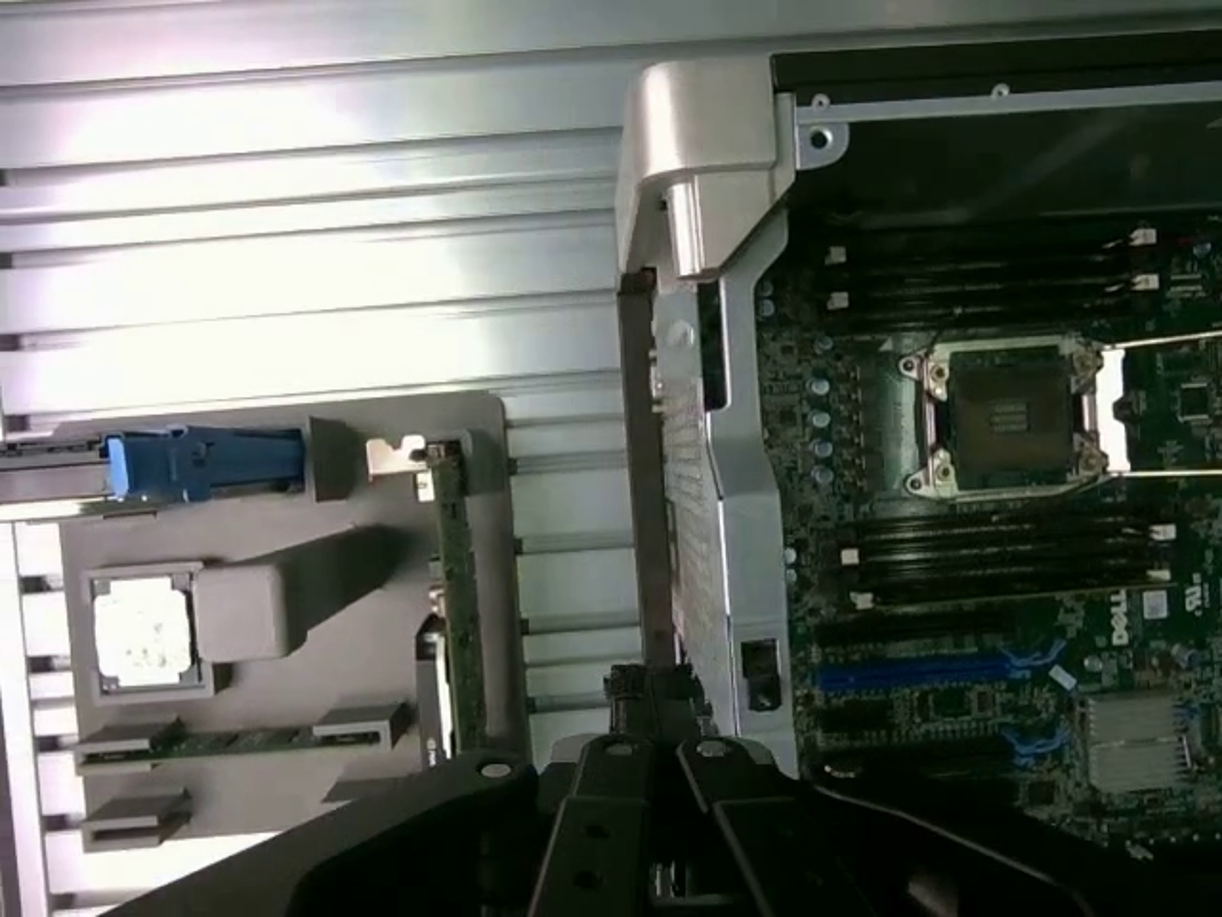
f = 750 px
Input: Set the gripper width for the CPU socket @ (1007, 409): how wide is it? Answer in a sentence.
Output: That'd be about 84 mm.
